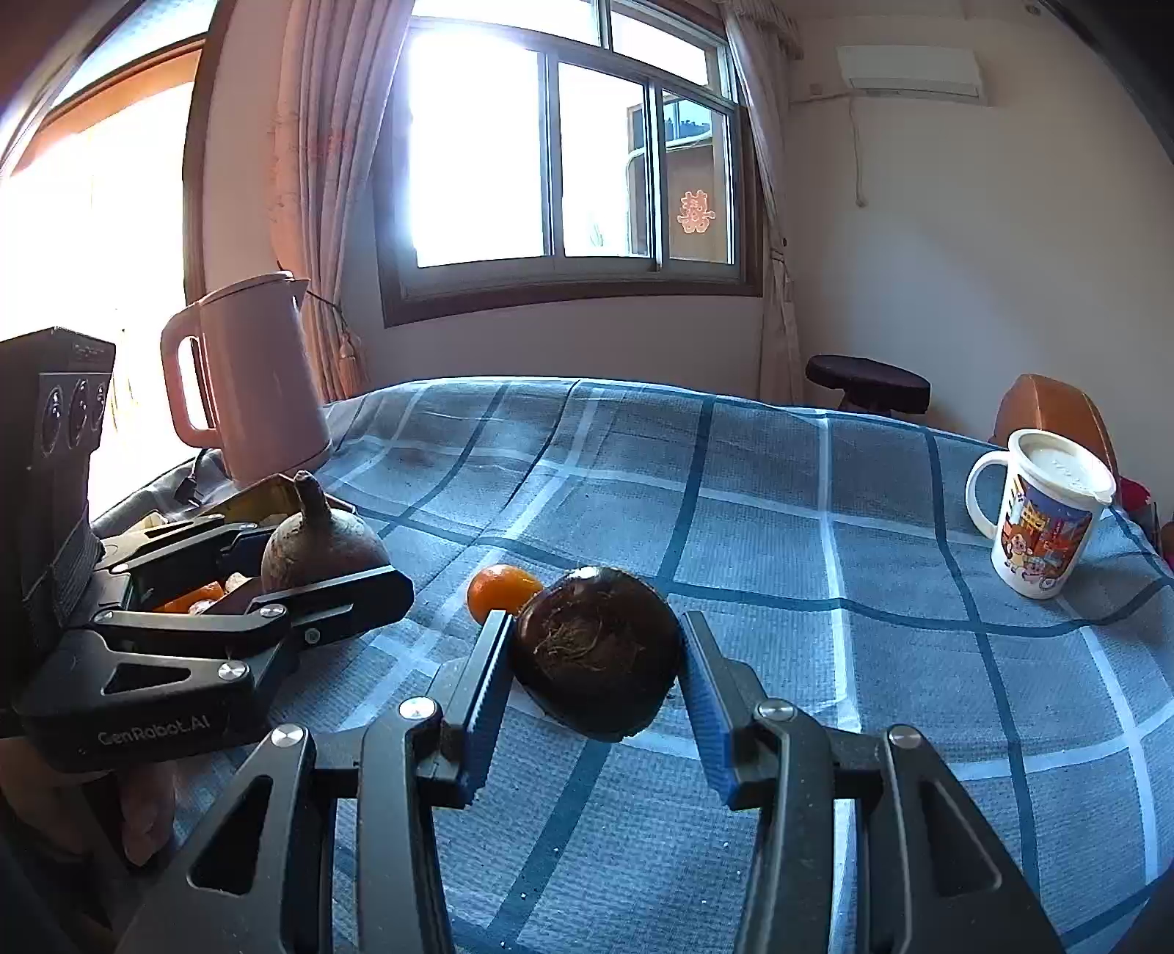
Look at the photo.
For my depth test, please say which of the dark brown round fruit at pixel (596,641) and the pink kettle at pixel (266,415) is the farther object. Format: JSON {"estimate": "pink kettle"}
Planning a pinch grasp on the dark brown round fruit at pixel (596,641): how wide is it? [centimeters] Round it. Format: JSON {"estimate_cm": 4}
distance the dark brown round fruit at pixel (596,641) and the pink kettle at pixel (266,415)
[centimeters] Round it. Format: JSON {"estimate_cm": 46}
